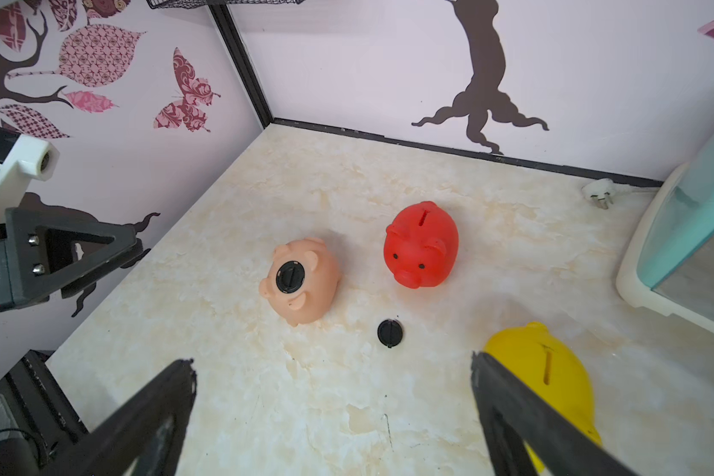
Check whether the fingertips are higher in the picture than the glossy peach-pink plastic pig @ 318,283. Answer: no
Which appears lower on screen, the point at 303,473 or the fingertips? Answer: the point at 303,473
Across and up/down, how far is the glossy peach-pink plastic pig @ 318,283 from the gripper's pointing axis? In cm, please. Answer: left by 2cm, then down by 18cm
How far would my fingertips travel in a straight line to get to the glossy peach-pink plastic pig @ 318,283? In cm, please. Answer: 31cm
